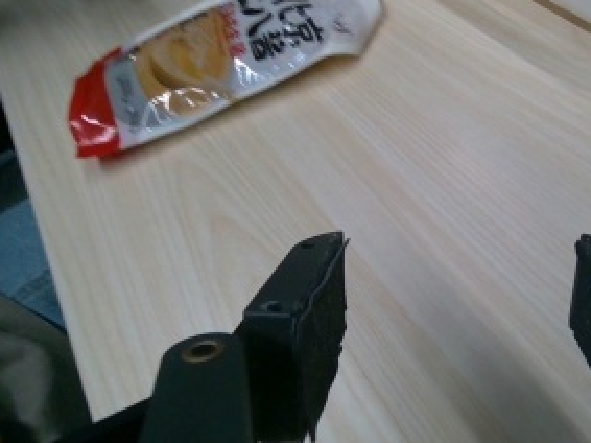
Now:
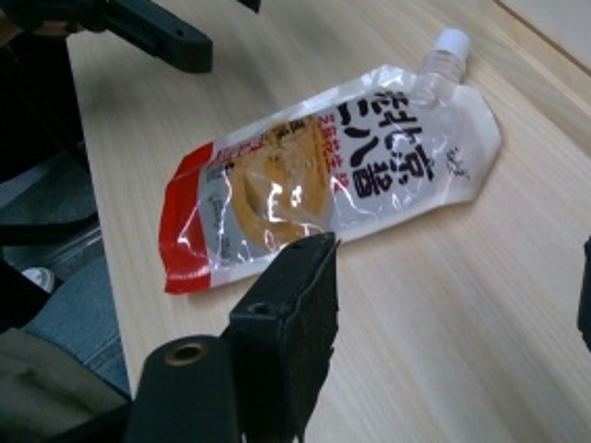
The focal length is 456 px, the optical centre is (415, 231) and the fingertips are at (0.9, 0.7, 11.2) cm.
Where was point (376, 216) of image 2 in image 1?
[271, 74]
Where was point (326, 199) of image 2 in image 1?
[226, 64]
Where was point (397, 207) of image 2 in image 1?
[291, 65]
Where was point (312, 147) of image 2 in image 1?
[212, 27]
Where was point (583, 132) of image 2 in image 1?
out of view
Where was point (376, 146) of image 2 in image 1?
[270, 19]
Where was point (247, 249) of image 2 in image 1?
[155, 114]
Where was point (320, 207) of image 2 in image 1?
[221, 72]
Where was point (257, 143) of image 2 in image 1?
[162, 32]
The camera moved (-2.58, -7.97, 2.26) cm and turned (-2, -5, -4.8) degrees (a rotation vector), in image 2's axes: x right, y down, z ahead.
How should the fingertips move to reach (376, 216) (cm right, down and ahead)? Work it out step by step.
Same point in image 1: (271, 74)
Lens distortion: small
With the camera's turn undone = (271, 74) rotated by (2, 5, 4.8) degrees = (326, 50)
Parallax in y = 50 - 216 = -166 px
Pixels from centre = 50 - 231 = -181 px
Depth = (focal length * move down - pixels from centre * move ahead) / parallax = (456 * (-7.97) - (-181) * 2.26) / (-166) = (-3634.32 - (-409.06)) / (-166) = -3225.26 / (-166) = 19.4 cm
Right of the camera = (x - centre x) * depth / focal length = (376 - 415) * 19.4 / 456 = -1.7 cm
Down from the camera = (y - centre y) * depth / focal length = (216 - 231) * 19.4 / 456 = -0.6 cm
Offset = (right, down, depth) - fingertips = (-1.7, -0.6, 19.4) - (0.9, 0.7, 11.2) = (-2.6, -1.3, 8.2) cm
If I closed now, would that point be between the fingertips? no
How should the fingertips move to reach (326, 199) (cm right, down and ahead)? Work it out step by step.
Same point in image 1: (226, 64)
Lens distortion: small
With the camera's turn undone = (226, 64) rotated by (2, 5, 4.8) degrees = (284, 38)
Parallax in y = 38 - 199 = -161 px
Pixels from centre = 38 - 231 = -193 px
Depth = (focal length * move down - pixels from centre * move ahead) / parallax = (456 * (-7.97) - (-193) * 2.26) / (-161) = (-3634.32 - (-436.18)) / (-161) = -3198.14 / (-161) = 19.9 cm
Right of the camera = (x - centre x) * depth / focal length = (326 - 415) * 19.9 / 456 = -3.9 cm
Down from the camera = (y - centre y) * depth / focal length = (199 - 231) * 19.9 / 456 = -1.4 cm
Offset = (right, down, depth) - fingertips = (-3.9, -1.4, 19.9) - (0.9, 0.7, 11.2) = (-4.8, -2.1, 8.7) cm
If I closed now, would that point be between the fingertips? no
